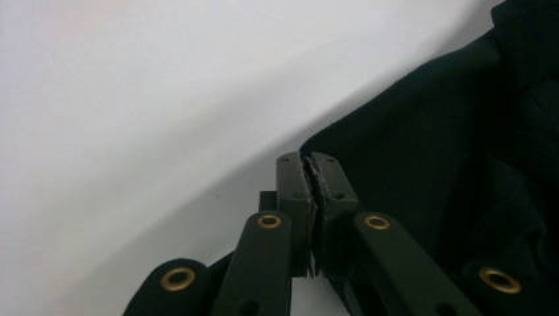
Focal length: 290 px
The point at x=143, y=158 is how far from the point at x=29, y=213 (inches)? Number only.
2.4
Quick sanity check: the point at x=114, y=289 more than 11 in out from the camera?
nope
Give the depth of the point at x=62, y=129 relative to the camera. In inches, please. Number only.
6.7
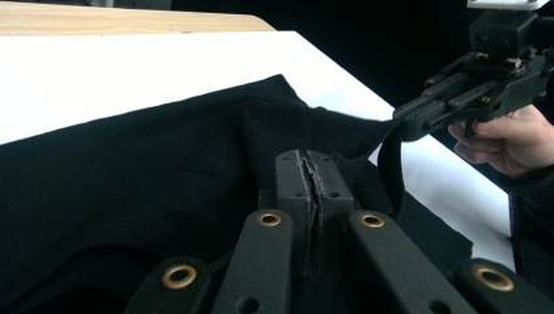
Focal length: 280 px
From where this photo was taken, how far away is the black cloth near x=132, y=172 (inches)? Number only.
7.8
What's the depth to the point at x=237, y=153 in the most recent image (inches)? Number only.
9.7
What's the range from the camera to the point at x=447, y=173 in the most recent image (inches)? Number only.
17.5
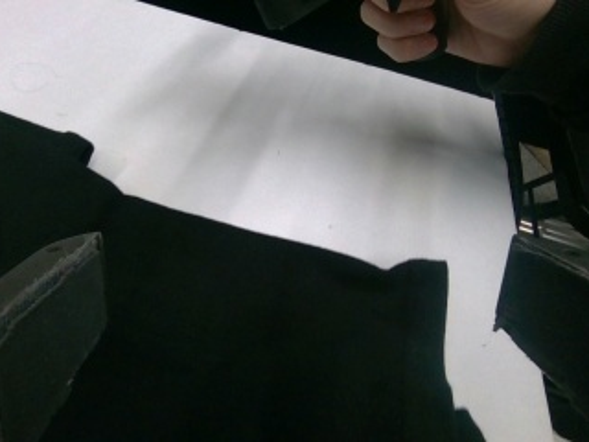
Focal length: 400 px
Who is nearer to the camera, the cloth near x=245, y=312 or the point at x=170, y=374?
point at x=170, y=374
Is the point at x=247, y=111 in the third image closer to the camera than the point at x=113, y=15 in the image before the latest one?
yep
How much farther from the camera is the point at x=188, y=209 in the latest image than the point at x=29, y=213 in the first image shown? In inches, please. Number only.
3.2
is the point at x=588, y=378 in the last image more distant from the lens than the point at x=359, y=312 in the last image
nope
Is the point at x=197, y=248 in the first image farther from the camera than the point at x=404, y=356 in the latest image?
nope
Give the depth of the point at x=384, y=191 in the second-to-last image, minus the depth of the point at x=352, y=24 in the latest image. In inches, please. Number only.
-3.4
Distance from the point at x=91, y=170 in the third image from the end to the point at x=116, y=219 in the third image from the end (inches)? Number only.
1.3
